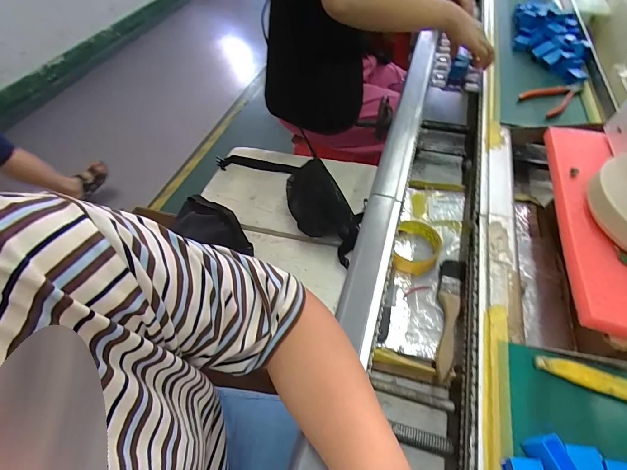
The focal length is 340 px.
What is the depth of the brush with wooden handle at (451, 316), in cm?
47.9
